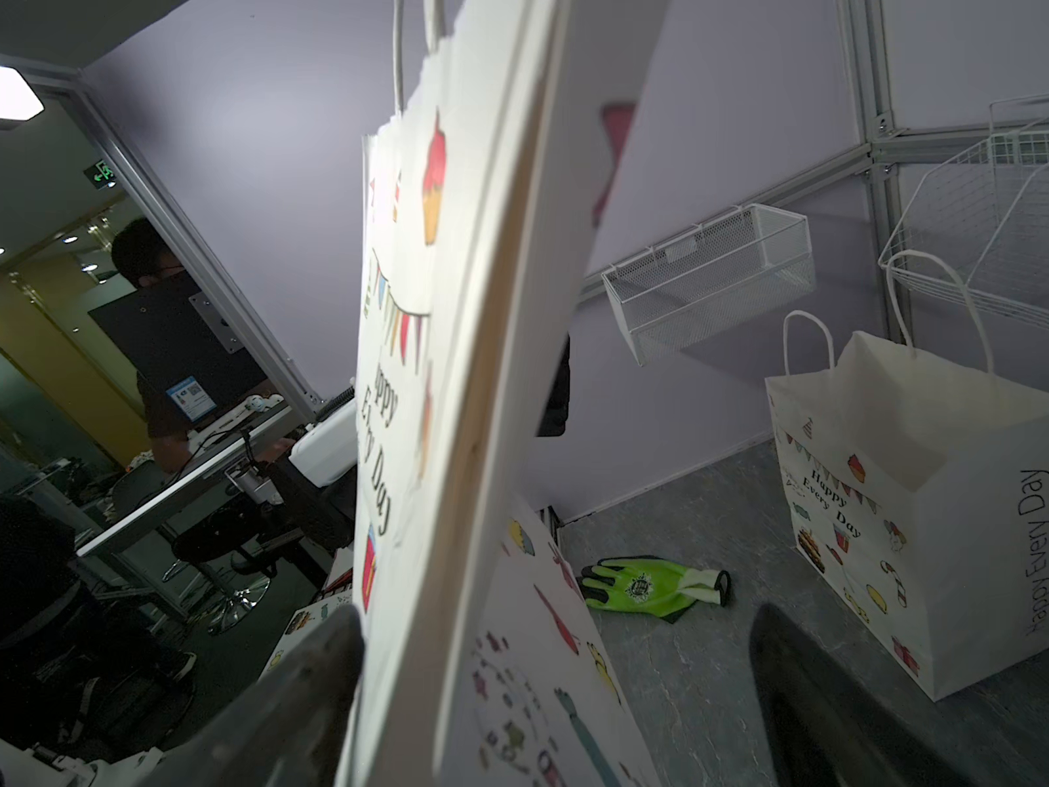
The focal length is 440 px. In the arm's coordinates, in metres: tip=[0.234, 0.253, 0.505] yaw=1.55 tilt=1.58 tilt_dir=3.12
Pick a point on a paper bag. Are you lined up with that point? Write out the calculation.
Paper bag: at (463, 408)
Where the gripper would land if lowered straight down: (554, 634)
Gap right in the image ~ 0.010 m, after correcting for the viewing angle (in raw pixels, the point is left of the landing spot)
Gap up in the image ~ -0.007 m, after correcting for the viewing angle (in raw pixels, the point is above the landing spot)
Image right, in the arm's axes = (cos(yaw), sin(yaw)) = (cos(1.55), sin(1.55)) = (0.021, 1.000)
Image up, in the arm's axes = (-sin(yaw), cos(yaw)) = (-1.000, 0.021)
Move = gap right * image right + gap up * image up = 0.010 * (0.021, 1.000) + (-0.007) * (-1.000, 0.021) = (0.007, 0.010) m
New position = tip + move = (0.234, 0.253) + (0.007, 0.010) = (0.241, 0.263) m
Length of the move = sqrt(0.007**2 + 0.010**2) = 0.012 m
Lined up (within 0.02 m)? 0.012 < 0.02, so yes
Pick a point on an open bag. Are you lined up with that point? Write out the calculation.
Open bag: at (920, 519)
Where the gripper would land if lowered straight down: (554, 634)
Gap right in the image ~ 0.195 m
Gap up in the image ~ 0.204 m
Image right, in the arm's axes = (cos(yaw), sin(yaw)) = (cos(1.55), sin(1.55)) = (0.021, 1.000)
Image up, in the arm's axes = (-sin(yaw), cos(yaw)) = (-1.000, 0.021)
Move = gap right * image right + gap up * image up = 0.195 * (0.021, 1.000) + 0.204 * (-1.000, 0.021) = (-0.200, 0.199) m
New position = tip + move = (0.234, 0.253) + (-0.200, 0.199) = (0.034, 0.452) m
Length of the move = sqrt((-0.200)**2 + 0.199**2) = 0.282 m
Lined up (within 0.02 m)? 0.282 >= 0.02, so no
